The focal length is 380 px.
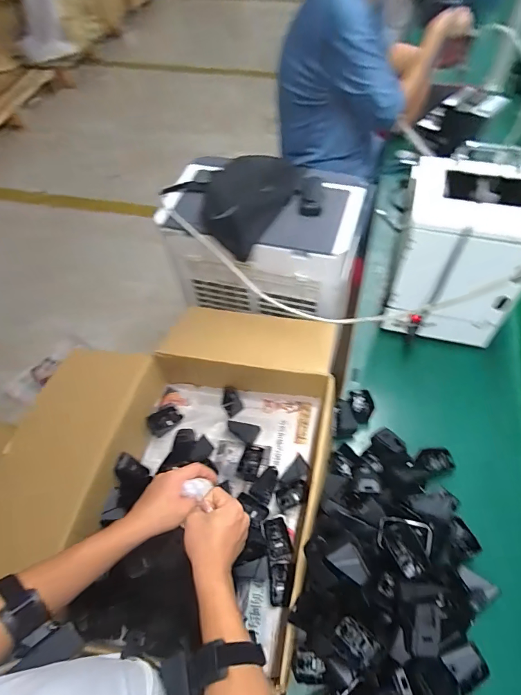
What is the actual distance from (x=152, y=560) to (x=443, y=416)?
664 millimetres

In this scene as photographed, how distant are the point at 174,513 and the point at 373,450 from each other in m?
0.382

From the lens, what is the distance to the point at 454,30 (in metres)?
1.229

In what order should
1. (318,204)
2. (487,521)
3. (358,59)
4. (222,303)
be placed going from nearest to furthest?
(487,521) → (318,204) → (222,303) → (358,59)

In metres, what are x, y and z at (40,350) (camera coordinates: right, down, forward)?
(-0.907, 0.045, 1.694)

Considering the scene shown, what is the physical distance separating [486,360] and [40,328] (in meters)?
1.757

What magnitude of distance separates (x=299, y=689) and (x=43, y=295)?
2060mm

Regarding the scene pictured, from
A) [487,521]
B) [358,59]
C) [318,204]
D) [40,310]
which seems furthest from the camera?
[40,310]

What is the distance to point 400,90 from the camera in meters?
1.300

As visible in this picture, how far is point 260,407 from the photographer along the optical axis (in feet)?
2.826

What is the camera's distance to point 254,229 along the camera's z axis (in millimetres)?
865

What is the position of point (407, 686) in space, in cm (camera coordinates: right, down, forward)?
(19.0, 44.1, 41.5)

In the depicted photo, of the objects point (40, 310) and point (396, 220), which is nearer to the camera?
point (396, 220)

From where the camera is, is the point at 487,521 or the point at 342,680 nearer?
the point at 342,680

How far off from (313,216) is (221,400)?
0.462 metres

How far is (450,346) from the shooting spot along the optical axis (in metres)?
0.839

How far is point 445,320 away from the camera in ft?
2.625

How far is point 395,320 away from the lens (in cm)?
84.9

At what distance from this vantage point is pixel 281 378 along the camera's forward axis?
78.0cm

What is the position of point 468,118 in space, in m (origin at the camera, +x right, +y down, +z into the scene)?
(0.570, -0.597, 1.133)

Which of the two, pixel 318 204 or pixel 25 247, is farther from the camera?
pixel 25 247

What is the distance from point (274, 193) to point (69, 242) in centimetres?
156.2

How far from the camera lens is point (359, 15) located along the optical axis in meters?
1.189
